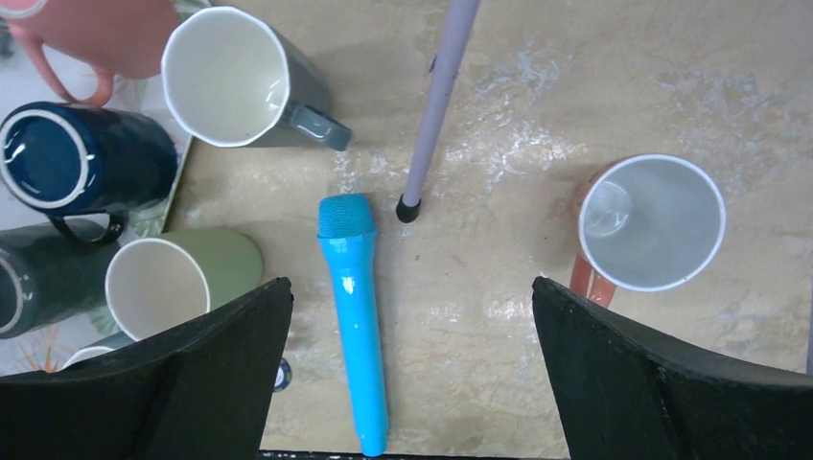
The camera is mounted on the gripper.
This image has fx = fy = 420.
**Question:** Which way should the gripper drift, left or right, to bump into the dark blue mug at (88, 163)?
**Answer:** Left.

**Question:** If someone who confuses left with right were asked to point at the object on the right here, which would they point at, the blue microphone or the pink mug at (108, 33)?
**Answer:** The pink mug.

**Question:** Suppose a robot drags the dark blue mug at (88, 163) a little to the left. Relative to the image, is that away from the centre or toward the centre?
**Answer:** Away from the centre.

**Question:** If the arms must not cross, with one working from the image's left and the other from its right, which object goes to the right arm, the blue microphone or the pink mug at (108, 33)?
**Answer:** The blue microphone.

